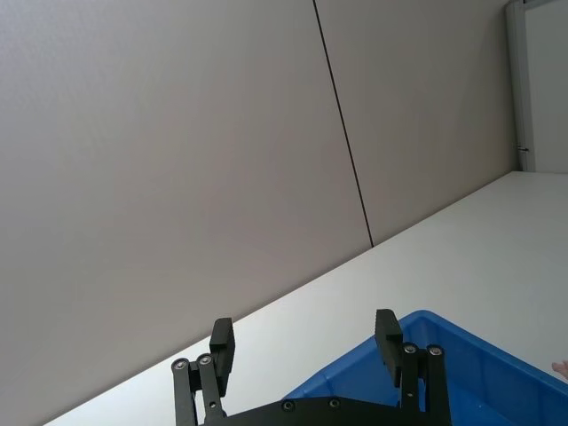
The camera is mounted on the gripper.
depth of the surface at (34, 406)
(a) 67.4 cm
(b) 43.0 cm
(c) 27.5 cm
b

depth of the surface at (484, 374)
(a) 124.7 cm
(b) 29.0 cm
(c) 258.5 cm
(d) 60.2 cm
b

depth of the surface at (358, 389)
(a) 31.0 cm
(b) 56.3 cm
a

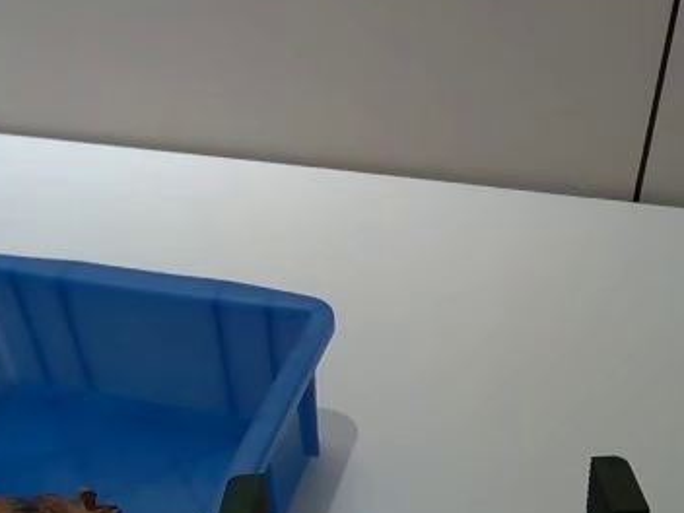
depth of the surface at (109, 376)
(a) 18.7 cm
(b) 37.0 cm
b

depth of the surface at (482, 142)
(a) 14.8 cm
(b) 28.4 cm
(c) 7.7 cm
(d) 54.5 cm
d

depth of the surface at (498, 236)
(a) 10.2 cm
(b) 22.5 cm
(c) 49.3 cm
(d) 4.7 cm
c

